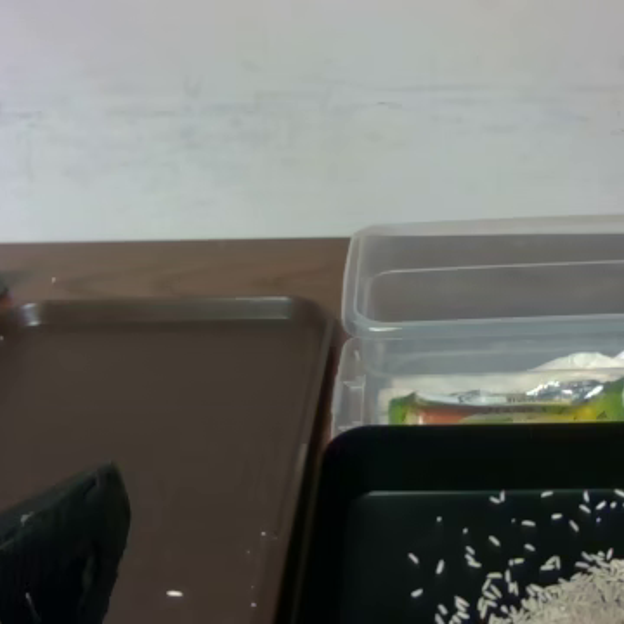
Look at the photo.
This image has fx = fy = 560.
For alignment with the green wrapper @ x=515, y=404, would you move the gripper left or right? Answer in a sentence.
With respect to the fingers, the green wrapper @ x=515, y=404 is located on the right.
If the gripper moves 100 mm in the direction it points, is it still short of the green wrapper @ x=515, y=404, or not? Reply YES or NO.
YES
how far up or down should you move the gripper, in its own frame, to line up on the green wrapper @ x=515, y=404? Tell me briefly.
Move 104 mm down.
